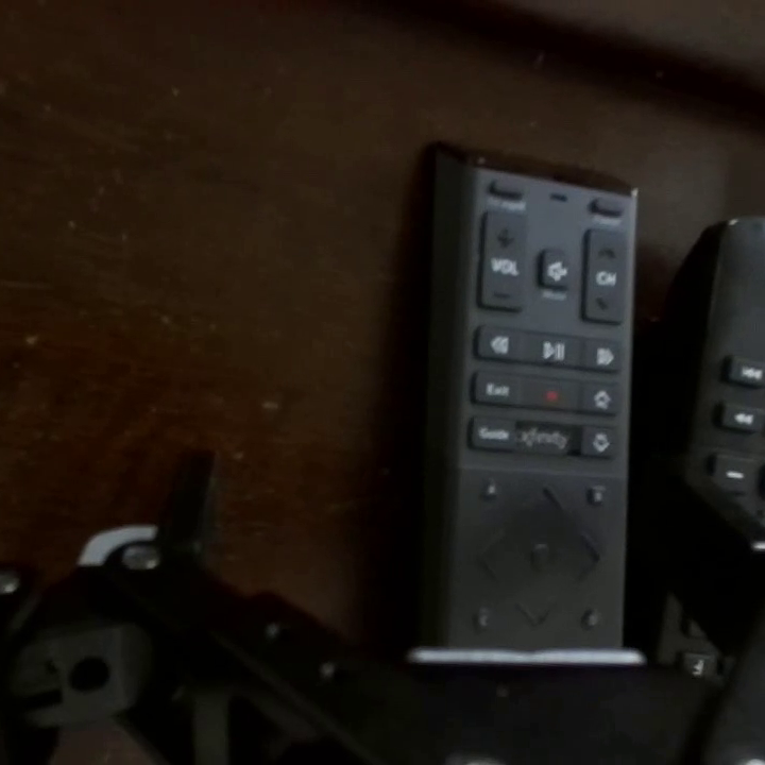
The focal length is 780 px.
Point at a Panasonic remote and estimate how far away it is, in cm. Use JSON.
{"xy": [764, 357], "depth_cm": 16.8}
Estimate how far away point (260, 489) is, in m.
0.164
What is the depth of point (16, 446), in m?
0.151
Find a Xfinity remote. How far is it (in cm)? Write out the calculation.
Pixel: (532, 230)
Edge pixels: (428, 397), (628, 404)
Size in the image = √((628 − 428)² + (404 − 397)²) = 200 px
Real size ≈ 4.2 cm
Distance = focal length × real size / size in the image = 780 × 4.2 / 200 = 16.4 cm
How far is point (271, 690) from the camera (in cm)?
8.3
